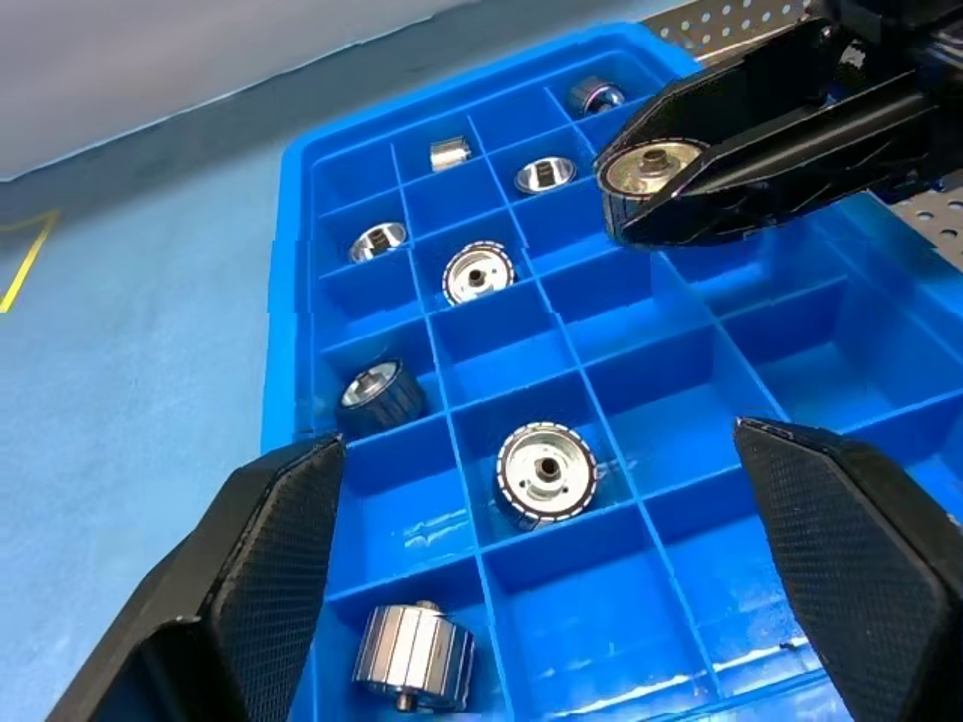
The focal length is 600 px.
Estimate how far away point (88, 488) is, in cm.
31.1
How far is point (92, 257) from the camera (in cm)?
45.8
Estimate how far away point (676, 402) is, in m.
0.241
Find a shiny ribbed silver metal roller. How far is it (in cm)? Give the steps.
Position in the image: (416, 655)
Edges: (359, 648), (471, 664)
Apparent span = √((471 - 359)² + (664 - 648)²) = 113 px
True span ≈ 3.5 cm
Distance from the camera = focal length · true span / apparent span = 600 · 3.5 / 113 = 18.6 cm
